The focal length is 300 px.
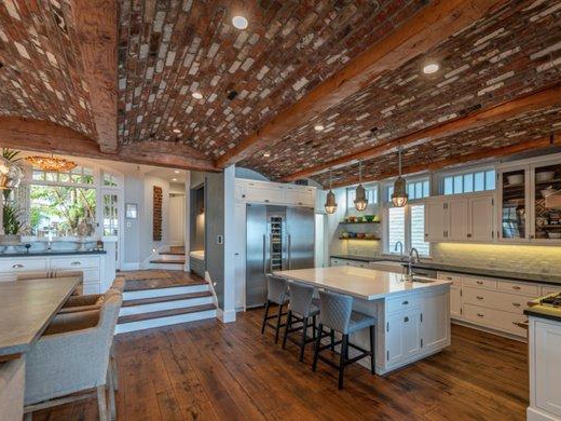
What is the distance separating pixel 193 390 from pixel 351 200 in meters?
5.47

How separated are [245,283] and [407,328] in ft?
9.72

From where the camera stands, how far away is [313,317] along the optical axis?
3560 millimetres

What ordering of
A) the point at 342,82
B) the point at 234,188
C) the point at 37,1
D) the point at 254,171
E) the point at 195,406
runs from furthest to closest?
the point at 254,171, the point at 234,188, the point at 195,406, the point at 342,82, the point at 37,1

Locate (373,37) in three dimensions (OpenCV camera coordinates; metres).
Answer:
(0.57, -1.05, 1.79)

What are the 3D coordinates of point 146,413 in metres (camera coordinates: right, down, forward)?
(-1.07, 1.63, 2.38)

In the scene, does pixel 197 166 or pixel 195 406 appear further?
pixel 197 166

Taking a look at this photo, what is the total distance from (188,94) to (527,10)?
250cm

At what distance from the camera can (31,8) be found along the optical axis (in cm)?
157

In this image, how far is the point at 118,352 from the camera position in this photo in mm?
3528

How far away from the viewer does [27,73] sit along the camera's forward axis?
92.8 inches

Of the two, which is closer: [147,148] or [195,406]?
[195,406]

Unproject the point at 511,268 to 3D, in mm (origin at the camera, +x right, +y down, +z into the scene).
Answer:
(3470, 866, 4416)

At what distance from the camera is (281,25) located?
179cm

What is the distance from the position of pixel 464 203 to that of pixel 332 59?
3777mm

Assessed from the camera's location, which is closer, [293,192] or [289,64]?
[289,64]

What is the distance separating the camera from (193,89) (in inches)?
103

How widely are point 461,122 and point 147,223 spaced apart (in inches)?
281

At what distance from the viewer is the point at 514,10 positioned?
1690mm

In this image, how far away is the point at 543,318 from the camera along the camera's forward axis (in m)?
2.11

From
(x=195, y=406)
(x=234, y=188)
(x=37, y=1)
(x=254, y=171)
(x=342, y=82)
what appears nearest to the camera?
(x=37, y=1)

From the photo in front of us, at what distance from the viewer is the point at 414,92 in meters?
2.68

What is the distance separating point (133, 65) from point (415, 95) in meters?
2.40
